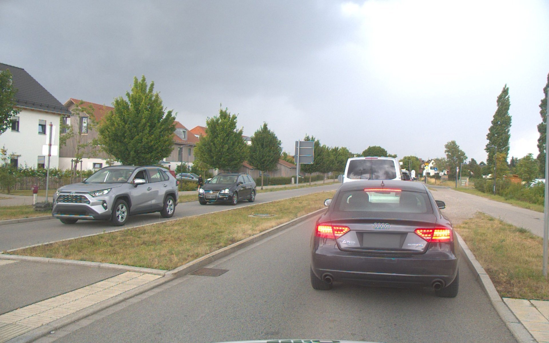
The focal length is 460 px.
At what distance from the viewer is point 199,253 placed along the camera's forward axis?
8.00m

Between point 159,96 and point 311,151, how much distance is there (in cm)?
3449

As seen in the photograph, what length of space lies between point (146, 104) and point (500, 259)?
22.8 meters

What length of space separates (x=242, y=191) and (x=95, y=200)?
1096 centimetres

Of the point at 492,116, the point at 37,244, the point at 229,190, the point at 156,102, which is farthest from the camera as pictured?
the point at 492,116

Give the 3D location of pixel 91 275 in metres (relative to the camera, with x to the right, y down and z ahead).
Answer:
(-2.67, 1.46, 6.59)

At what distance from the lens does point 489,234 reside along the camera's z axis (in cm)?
1093

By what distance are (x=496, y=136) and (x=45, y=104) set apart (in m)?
63.2

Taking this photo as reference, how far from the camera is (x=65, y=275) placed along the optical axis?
6.59 meters

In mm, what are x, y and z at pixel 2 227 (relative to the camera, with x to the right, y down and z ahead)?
(-7520, 1512, 12563)

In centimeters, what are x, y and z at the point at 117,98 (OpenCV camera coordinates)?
(-942, -388, 2686)

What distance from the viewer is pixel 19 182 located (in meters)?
28.4

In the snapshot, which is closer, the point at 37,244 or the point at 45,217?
the point at 37,244

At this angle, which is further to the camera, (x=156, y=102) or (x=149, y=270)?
(x=156, y=102)

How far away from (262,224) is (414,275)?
779 cm

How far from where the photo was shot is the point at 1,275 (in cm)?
641

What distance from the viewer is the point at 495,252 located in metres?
8.28

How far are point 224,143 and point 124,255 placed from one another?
1214 inches

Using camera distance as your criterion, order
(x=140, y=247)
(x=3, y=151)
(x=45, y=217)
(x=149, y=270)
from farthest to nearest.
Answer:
(x=3, y=151), (x=45, y=217), (x=140, y=247), (x=149, y=270)

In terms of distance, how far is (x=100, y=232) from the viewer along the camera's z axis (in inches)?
456

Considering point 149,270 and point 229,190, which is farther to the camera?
point 229,190

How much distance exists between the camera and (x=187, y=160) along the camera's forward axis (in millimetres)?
78944

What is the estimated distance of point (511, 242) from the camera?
32.1ft
